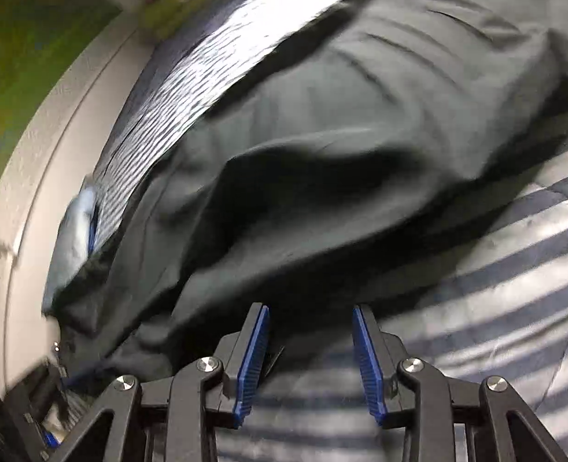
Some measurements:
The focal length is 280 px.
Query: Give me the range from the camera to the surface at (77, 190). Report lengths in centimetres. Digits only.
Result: 88.3
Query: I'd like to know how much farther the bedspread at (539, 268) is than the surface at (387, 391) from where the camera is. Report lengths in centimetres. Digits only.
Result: 2.5
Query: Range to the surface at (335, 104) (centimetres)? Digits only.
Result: 16.3
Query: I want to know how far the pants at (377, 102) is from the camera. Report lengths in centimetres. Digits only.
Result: 14.5
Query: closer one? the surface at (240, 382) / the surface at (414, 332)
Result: surface at (240, 382)
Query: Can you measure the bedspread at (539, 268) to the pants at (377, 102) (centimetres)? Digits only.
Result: 12.5
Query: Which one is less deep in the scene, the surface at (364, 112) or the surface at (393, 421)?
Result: surface at (393, 421)
